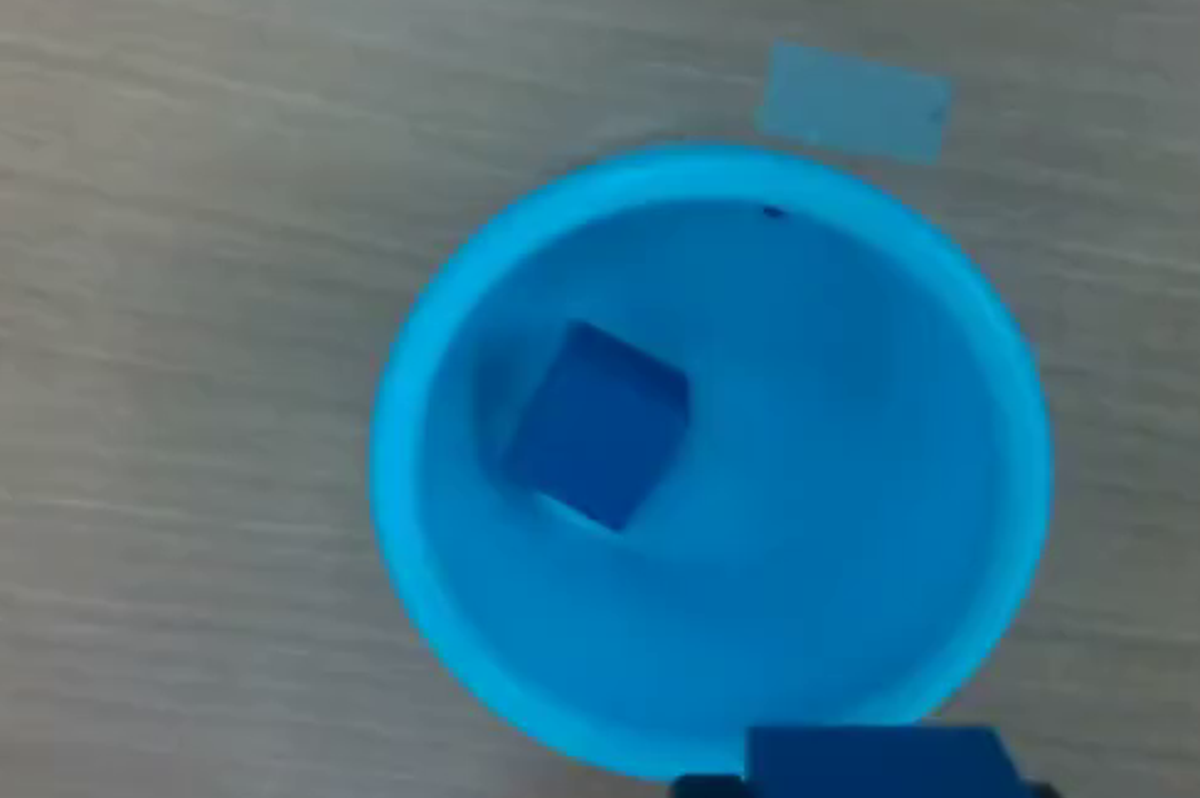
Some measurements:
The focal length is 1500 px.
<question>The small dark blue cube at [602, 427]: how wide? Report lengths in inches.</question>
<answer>1 inch</answer>
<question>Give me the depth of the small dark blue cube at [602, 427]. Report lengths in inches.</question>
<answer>10 inches</answer>
